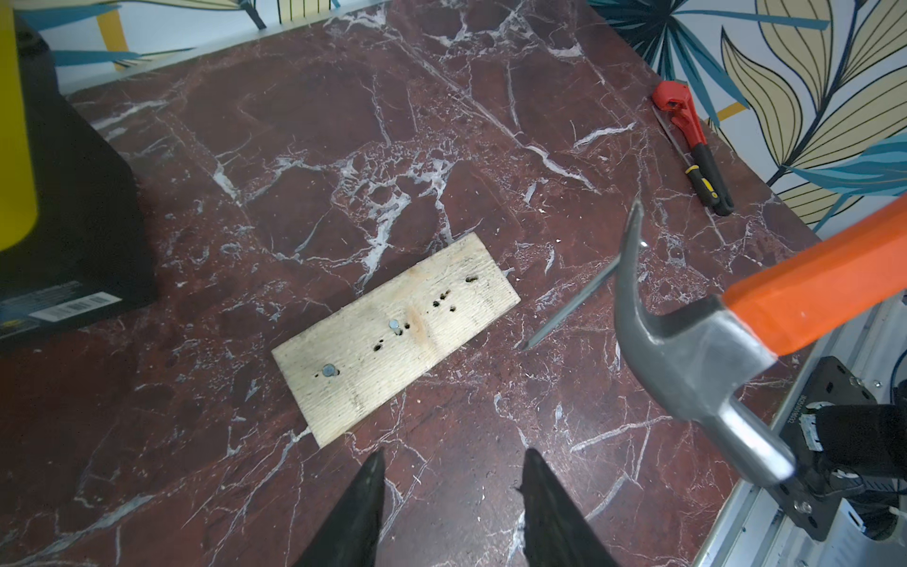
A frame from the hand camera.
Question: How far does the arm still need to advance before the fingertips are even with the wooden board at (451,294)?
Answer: Roughly 19.1 centimetres ahead of the tips.

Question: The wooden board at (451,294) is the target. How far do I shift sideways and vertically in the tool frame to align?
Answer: It's 0.1 centimetres left and 5.2 centimetres down.

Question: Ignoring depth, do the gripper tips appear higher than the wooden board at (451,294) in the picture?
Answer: No.

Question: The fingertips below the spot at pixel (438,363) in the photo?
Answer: Yes.

